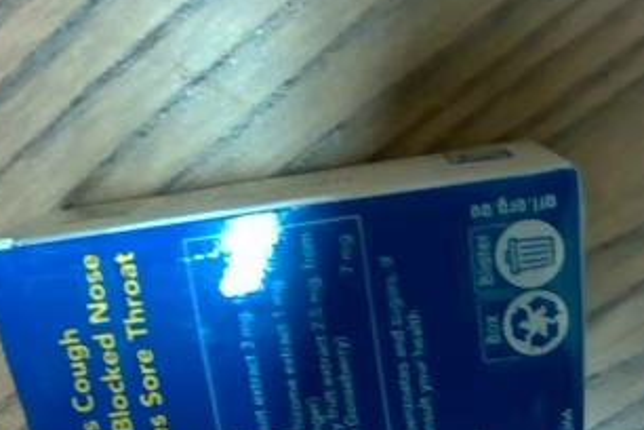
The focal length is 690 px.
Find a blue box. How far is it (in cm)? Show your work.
Position in the image: (293, 338)
Edge pixels: (23, 407), (581, 393)
Span in pixels = sqrt((581 - 23)^2 + (407 - 393)^2) = 558 px
True span: about 7.8 cm
Depth = focal length * true span / span in pixels = 690 * 7.8 / 558 = 9.6 cm
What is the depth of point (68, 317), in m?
0.093
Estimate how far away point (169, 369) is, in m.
0.094
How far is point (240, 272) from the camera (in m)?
0.090
